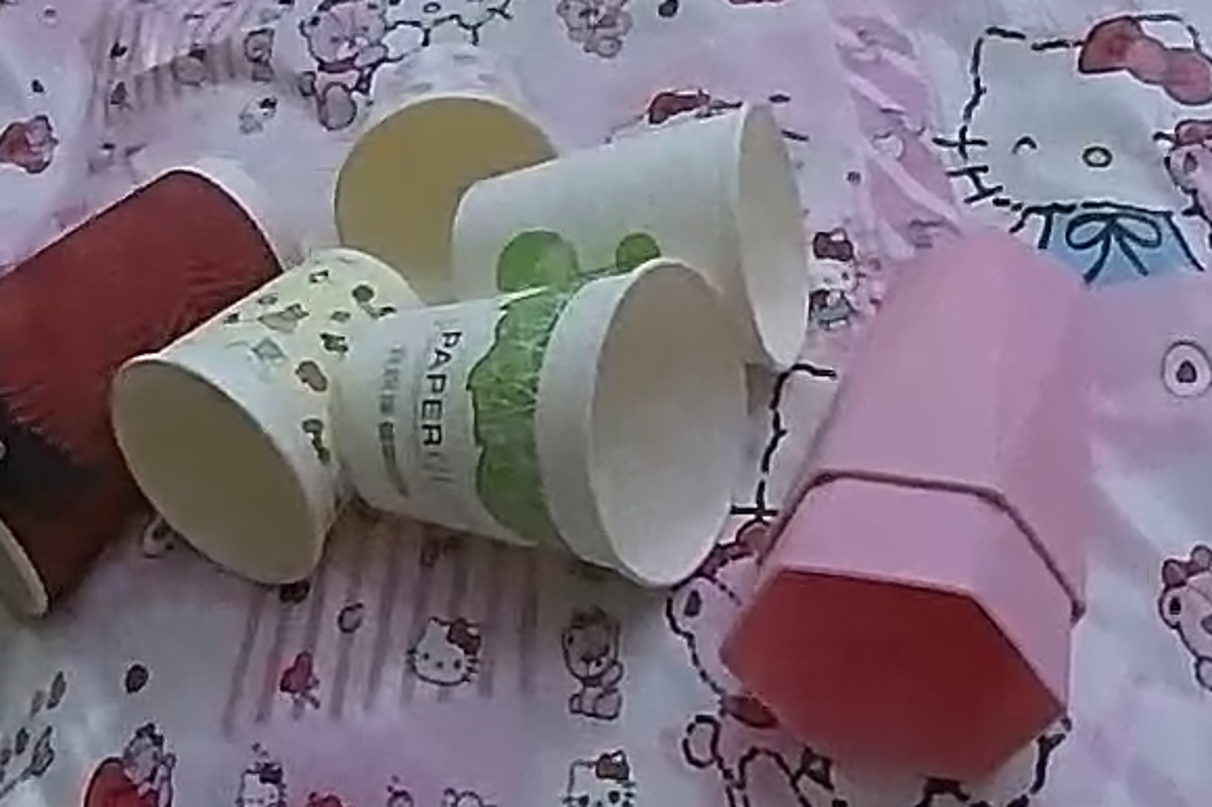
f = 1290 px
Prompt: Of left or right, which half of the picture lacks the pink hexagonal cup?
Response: left

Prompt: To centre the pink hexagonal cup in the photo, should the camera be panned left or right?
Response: right

